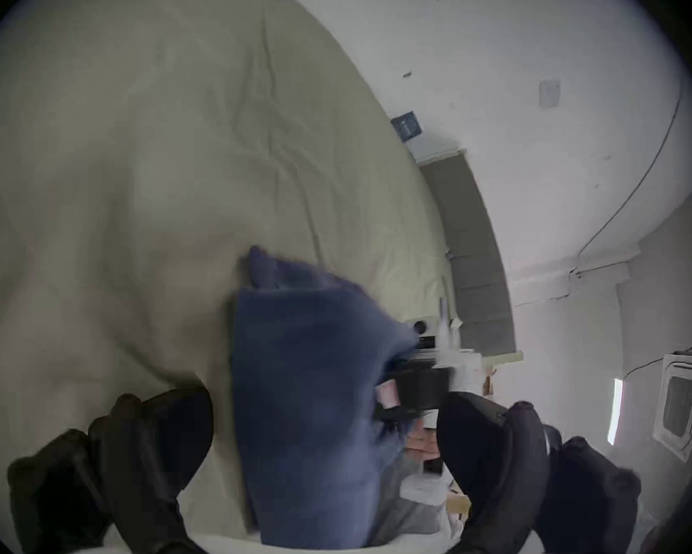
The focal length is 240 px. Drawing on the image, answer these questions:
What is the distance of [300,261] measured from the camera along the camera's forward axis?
6.28 inches

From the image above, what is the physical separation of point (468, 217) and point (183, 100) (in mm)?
1260

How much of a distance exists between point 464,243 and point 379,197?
2.916ft

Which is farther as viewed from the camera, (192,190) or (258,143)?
(258,143)

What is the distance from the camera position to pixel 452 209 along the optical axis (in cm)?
115.0

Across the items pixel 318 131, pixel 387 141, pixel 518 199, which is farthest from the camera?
pixel 518 199

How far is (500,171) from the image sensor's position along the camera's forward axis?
140.7 centimetres

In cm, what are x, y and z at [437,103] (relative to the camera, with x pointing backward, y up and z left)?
(-94.5, 88.5, -48.3)

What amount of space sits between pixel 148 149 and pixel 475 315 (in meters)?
1.165

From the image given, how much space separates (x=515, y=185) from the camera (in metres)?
1.546

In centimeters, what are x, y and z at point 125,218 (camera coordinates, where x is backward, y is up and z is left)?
(-6.4, 2.5, 8.7)

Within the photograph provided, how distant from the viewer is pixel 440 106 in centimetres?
95.9

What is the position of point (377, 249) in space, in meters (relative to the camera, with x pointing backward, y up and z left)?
(-0.310, 0.037, -0.042)

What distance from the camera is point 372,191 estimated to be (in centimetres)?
34.5

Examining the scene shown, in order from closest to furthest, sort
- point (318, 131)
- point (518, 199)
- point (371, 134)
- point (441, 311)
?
point (318, 131)
point (371, 134)
point (441, 311)
point (518, 199)

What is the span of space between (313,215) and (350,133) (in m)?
0.224

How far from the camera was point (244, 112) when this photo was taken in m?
0.134

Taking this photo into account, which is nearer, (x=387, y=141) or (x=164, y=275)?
(x=164, y=275)

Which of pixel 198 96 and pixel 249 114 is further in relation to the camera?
pixel 249 114

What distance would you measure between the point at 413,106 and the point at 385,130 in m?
0.550

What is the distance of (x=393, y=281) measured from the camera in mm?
346

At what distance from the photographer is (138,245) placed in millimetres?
69

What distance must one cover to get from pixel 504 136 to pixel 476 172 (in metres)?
0.372
